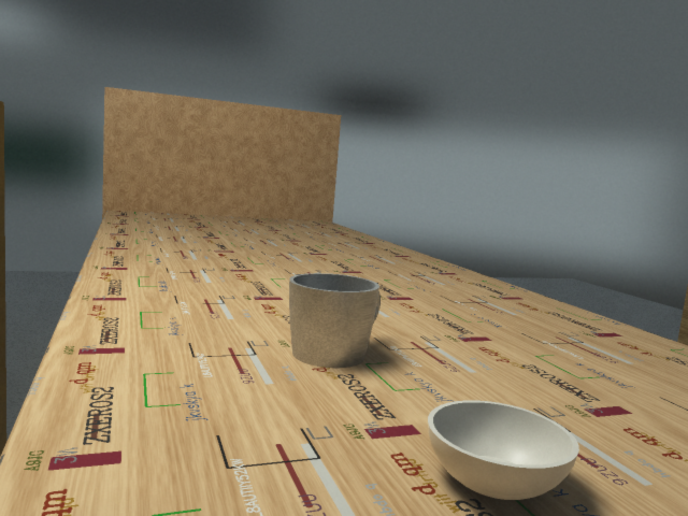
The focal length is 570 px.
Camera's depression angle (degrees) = 9 deg
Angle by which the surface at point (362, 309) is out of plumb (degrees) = 4 deg
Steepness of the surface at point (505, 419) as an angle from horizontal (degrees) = 72 deg
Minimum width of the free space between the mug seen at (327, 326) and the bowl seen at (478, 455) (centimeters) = 14.4 cm
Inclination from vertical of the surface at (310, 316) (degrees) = 6 deg
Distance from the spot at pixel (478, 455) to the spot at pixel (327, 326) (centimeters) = 17.5 cm
